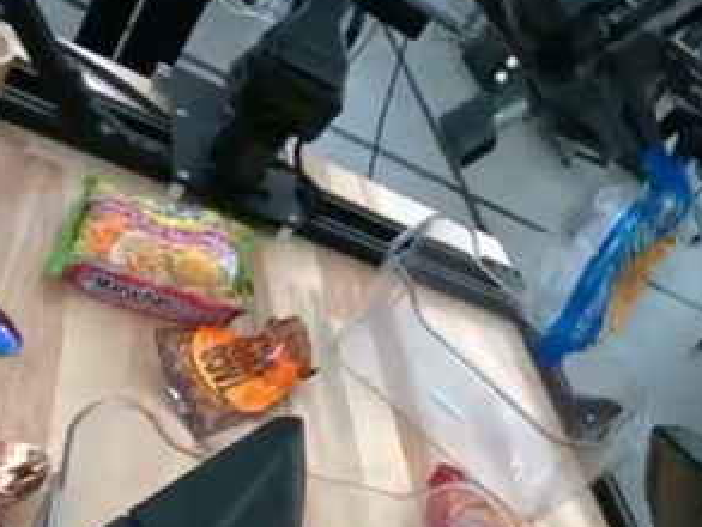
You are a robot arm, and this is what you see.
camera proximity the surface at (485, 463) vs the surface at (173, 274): the surface at (173, 274)
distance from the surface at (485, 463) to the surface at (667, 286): 414.9 centimetres
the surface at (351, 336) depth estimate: 68.5 centimetres
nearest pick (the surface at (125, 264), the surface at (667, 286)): the surface at (125, 264)
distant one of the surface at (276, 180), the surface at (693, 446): the surface at (276, 180)
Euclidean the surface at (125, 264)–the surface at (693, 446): 49.8 centimetres
